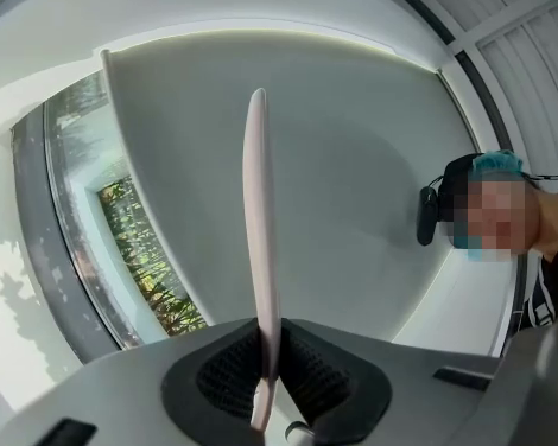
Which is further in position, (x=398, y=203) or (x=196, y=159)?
(x=398, y=203)

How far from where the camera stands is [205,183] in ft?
0.743

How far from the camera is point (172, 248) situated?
0.198m

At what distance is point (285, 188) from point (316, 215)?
66mm

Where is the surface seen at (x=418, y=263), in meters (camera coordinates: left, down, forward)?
(-0.351, 0.099, 0.381)

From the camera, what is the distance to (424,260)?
39.5 centimetres

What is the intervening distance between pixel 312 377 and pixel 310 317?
0.686ft

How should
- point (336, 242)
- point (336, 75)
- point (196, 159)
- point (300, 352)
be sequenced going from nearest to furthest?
point (300, 352) < point (196, 159) < point (336, 242) < point (336, 75)

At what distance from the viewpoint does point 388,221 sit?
349mm

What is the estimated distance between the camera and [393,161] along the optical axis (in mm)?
383

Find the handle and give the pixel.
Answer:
(259, 227)

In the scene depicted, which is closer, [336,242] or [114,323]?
[336,242]

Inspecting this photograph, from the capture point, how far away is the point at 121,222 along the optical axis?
561mm

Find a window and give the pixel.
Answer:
(133,250)

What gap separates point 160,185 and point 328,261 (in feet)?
0.882

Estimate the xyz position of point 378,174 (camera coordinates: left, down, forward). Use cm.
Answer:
(-21.1, -10.4, 35.3)

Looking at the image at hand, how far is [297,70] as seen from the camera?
315 mm

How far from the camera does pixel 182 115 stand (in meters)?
0.224

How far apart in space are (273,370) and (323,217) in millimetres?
235
